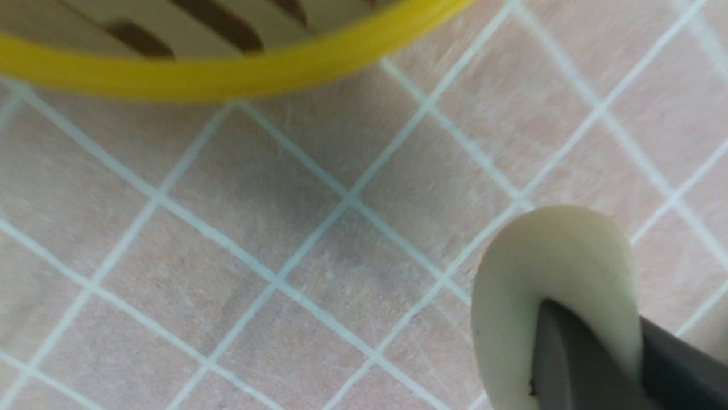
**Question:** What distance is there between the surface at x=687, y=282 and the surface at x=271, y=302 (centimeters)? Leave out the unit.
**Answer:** 16.7

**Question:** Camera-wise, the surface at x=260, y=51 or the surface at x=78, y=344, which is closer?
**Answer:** surface at x=260, y=51

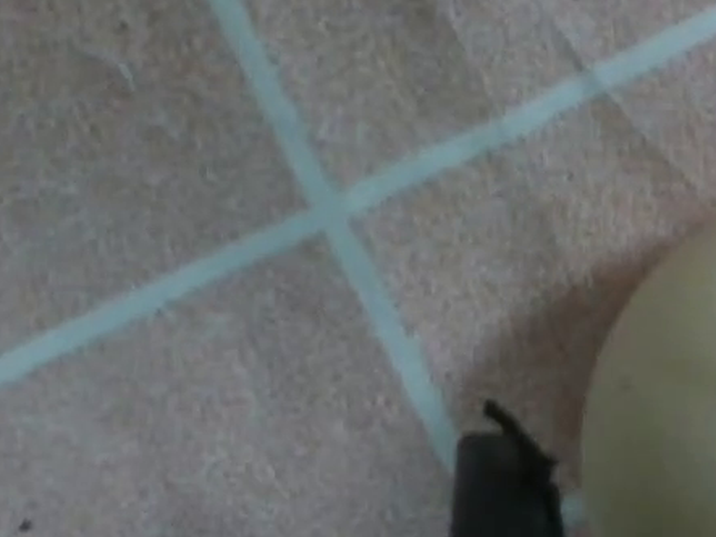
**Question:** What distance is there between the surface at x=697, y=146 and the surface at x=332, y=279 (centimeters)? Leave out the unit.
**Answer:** 3.7

